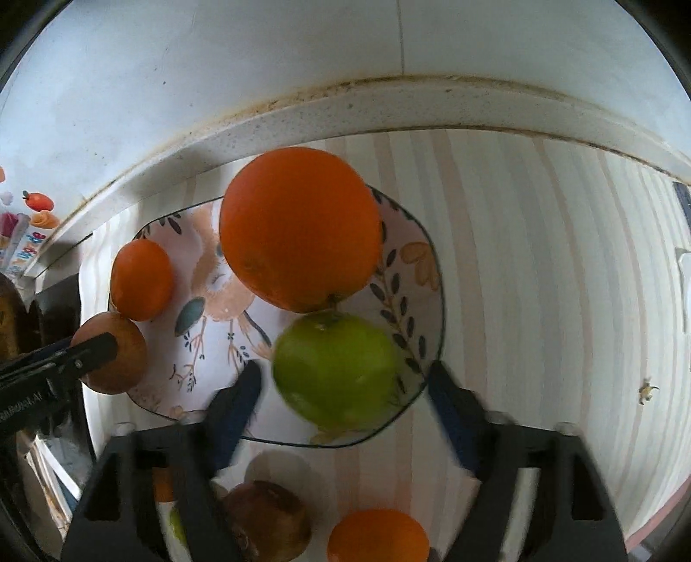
Check whether the distance from the camera to the surface at (240, 270) is below 5 cm. True or false? false
Please report the distance between the lens and the surface at (529, 414). 13.2 cm
The surface at (491, 340) or the surface at (313, 161): which one is nearer the camera? the surface at (313, 161)
